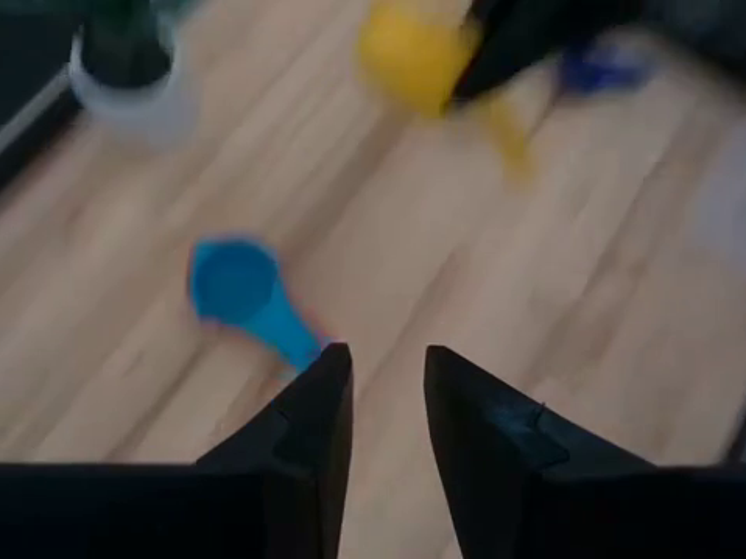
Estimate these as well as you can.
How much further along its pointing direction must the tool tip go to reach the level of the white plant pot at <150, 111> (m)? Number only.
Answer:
0.374
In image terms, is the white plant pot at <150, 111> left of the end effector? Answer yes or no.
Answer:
yes
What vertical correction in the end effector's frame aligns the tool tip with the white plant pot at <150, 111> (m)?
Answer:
up by 0.048
